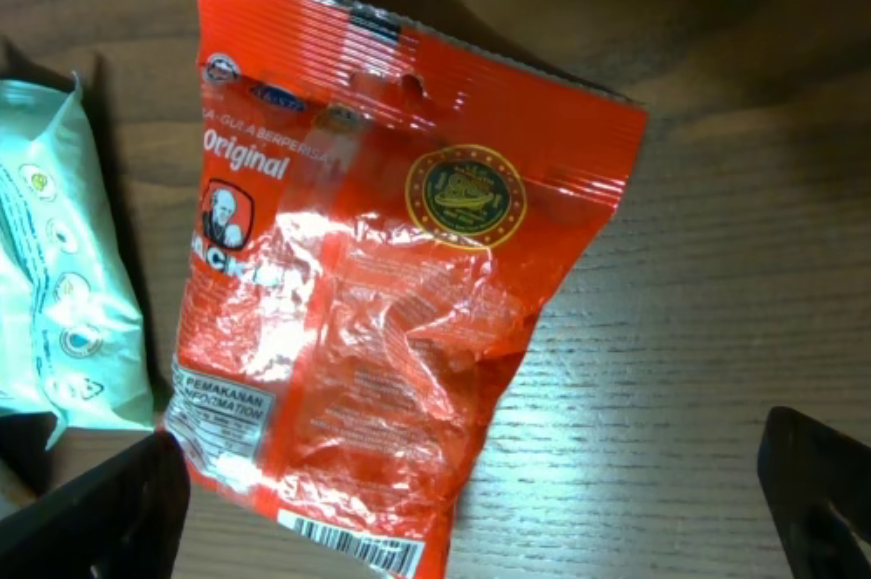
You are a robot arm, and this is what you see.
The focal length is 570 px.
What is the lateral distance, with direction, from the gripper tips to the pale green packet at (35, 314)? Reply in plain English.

The lateral shift required before the jaws line up with the pale green packet at (35, 314) is 5.7 inches left.

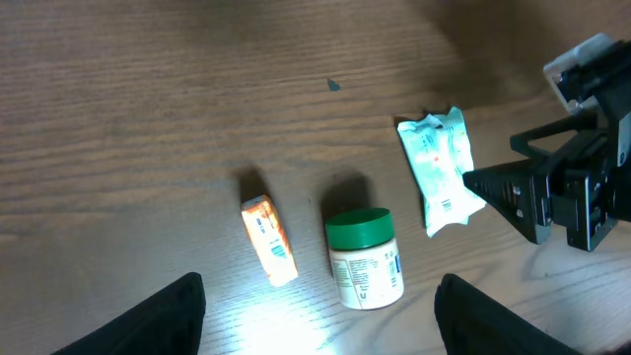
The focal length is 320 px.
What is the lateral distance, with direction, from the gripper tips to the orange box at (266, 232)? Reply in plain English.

The lateral shift required before the jaws line up with the orange box at (266, 232) is 1.7 inches left.

